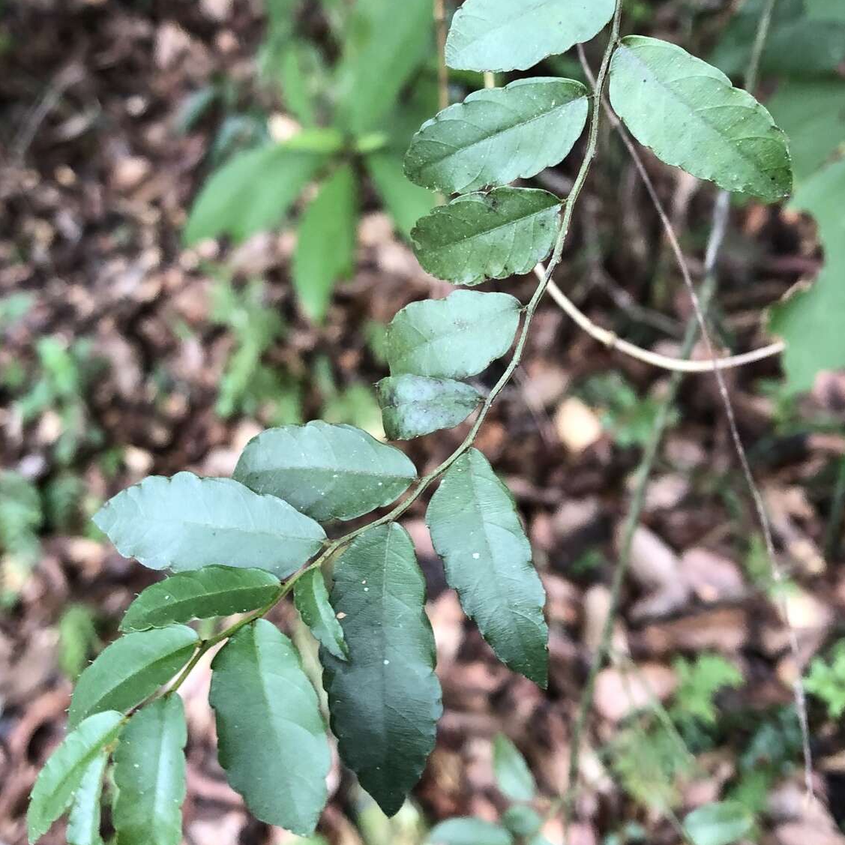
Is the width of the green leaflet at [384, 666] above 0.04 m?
No.
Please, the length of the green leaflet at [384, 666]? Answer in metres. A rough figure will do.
0.05
